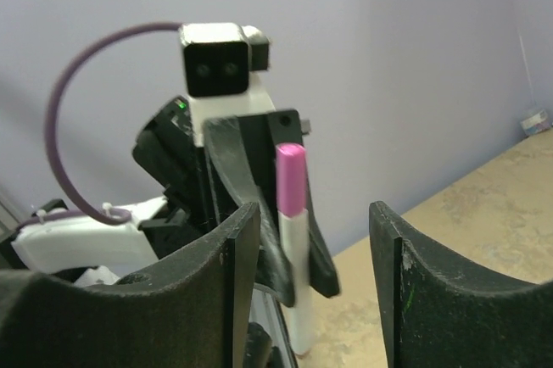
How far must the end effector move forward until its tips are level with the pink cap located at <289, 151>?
About 2.2 centimetres.
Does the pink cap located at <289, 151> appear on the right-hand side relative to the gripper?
Nope.
